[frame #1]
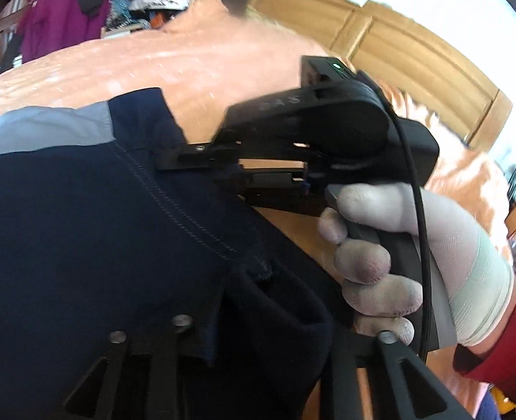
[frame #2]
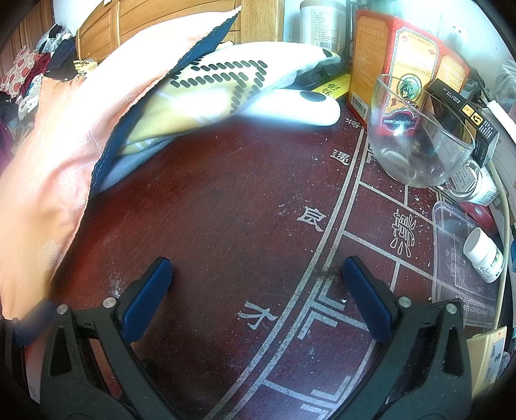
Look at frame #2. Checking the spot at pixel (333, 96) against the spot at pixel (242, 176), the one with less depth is the spot at pixel (242, 176).
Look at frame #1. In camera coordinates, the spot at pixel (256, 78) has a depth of 406 mm.
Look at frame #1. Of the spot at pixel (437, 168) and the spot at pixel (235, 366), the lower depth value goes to the spot at pixel (235, 366).
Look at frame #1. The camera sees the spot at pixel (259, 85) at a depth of 389 mm.
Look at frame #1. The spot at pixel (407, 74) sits 636 mm from the camera.
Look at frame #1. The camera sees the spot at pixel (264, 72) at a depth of 434 mm.
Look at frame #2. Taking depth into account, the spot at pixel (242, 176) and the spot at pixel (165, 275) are 113 mm apart.
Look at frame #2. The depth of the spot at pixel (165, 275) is 117 mm.
